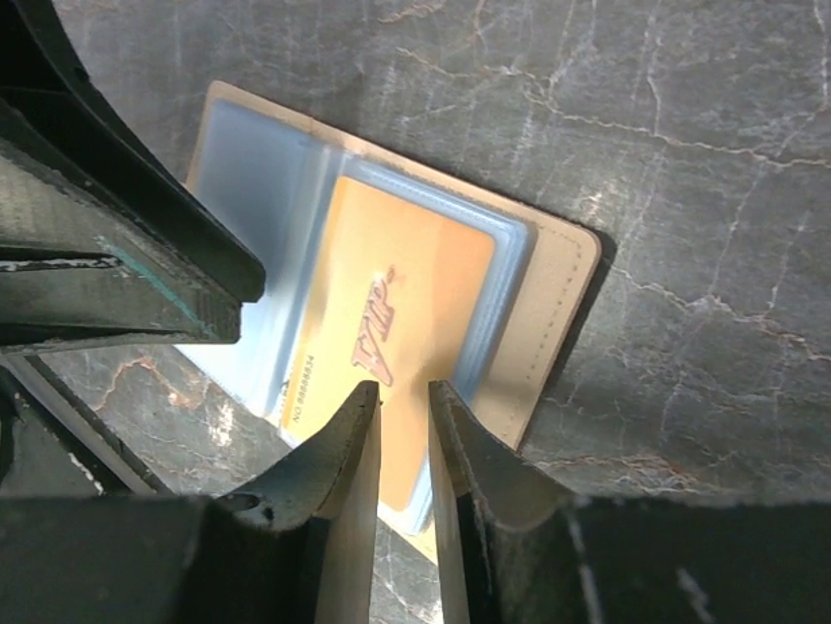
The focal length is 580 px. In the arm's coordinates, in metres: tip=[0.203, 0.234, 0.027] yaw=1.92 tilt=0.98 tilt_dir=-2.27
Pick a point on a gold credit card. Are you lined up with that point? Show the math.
Gold credit card: pixel (402, 259)
Spot straight below the gripper: (448, 381)
Error right in the picture: about -0.008 m
Error up in the picture: about 0.034 m
Picture right, in the arm's axes = (cos(yaw), sin(yaw)) = (cos(1.92), sin(1.92)) = (-0.342, 0.940)
Picture up, in the arm's axes = (-sin(yaw), cos(yaw)) = (-0.940, -0.342)
Move = error right * picture right + error up * picture up = -0.008 * (-0.342, 0.940) + 0.034 * (-0.940, -0.342) = (-0.029, -0.019) m
Target = tip + move = (0.203, 0.234) + (-0.029, -0.019) = (0.174, 0.215) m
Length of the move = sqrt((-0.029)^2 + (-0.019)^2) = 0.035 m
Lined up (within 0.02 m)? 0.035 >= 0.02, so no
